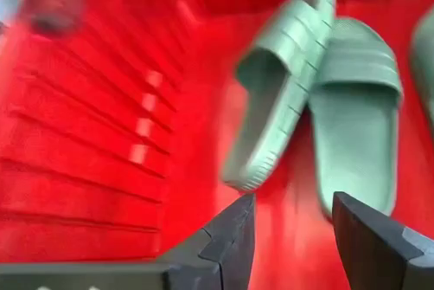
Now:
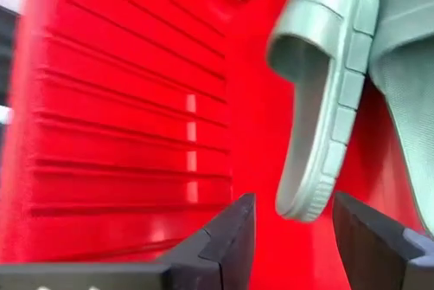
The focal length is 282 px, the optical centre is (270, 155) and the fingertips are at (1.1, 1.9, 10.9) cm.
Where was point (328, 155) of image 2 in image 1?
[275, 140]
